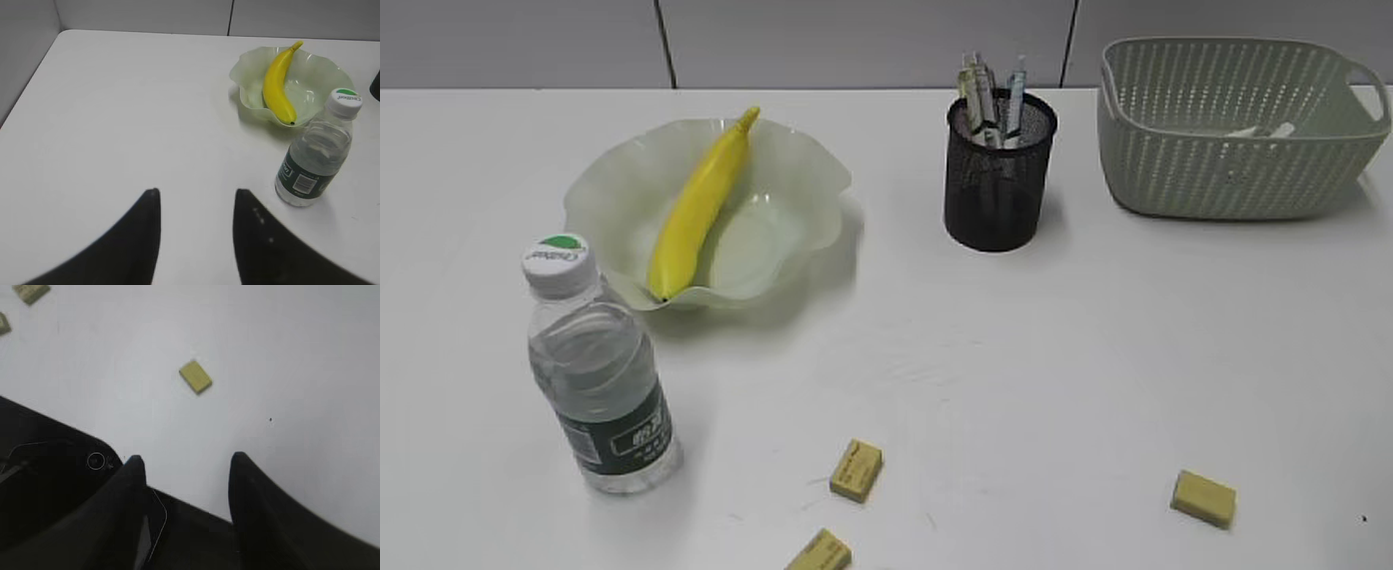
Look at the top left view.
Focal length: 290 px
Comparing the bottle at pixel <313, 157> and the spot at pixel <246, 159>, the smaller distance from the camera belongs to the bottle at pixel <313, 157>.
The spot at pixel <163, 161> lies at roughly 17.4 inches from the camera.
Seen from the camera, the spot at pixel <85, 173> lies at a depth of 16.6 inches.
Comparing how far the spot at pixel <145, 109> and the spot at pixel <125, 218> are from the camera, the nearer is the spot at pixel <125, 218>.
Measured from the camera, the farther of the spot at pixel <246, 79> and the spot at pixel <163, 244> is the spot at pixel <246, 79>.
